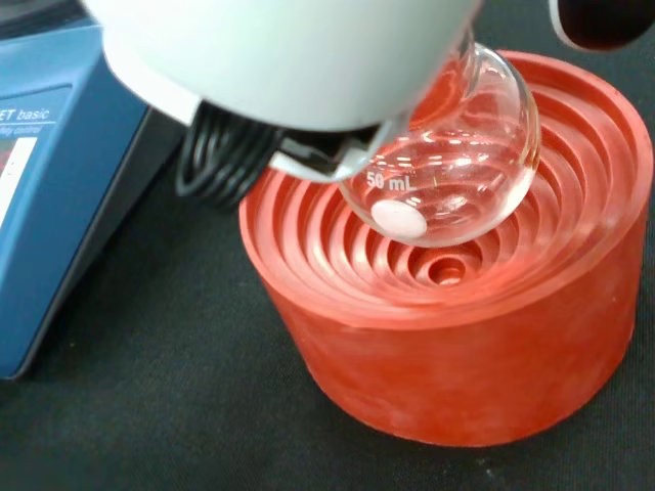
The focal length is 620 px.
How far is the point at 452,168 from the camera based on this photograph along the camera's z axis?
13.0cm

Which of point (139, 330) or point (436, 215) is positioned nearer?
point (436, 215)

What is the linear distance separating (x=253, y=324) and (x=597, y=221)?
0.339 feet

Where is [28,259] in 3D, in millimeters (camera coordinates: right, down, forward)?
(-90, 4, 189)

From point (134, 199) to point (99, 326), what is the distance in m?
0.06

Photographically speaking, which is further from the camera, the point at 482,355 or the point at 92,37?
the point at 92,37

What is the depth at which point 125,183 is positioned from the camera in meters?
0.23

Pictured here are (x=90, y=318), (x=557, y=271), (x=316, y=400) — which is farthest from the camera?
(x=90, y=318)

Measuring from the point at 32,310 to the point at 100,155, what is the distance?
55mm

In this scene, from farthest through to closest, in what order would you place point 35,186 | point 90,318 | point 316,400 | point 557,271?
point 90,318, point 35,186, point 316,400, point 557,271

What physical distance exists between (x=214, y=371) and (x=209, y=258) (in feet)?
0.16

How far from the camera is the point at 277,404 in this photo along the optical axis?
17.0 centimetres

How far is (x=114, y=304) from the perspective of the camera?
21.3cm

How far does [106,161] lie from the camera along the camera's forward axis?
0.697 ft

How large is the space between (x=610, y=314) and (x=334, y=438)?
7.2 cm

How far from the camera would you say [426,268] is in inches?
6.56

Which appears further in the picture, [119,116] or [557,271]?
[119,116]

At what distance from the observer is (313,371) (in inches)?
6.51

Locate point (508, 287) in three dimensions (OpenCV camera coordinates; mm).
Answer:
(36, 9, 127)

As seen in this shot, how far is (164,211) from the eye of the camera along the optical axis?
0.790 ft

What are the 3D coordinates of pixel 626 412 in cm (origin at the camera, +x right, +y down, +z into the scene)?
(6.8, 3.8, 14.4)

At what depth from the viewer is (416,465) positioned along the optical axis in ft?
0.49

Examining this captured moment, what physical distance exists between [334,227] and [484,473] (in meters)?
0.07
